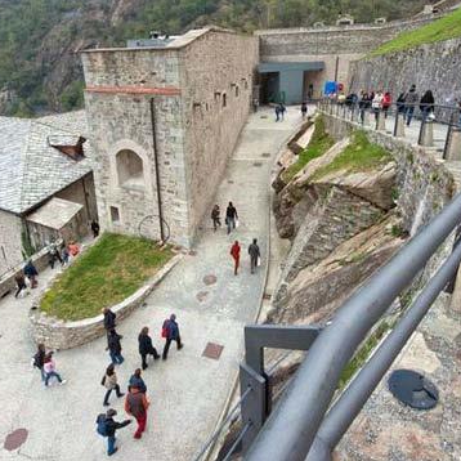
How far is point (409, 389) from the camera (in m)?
2.15
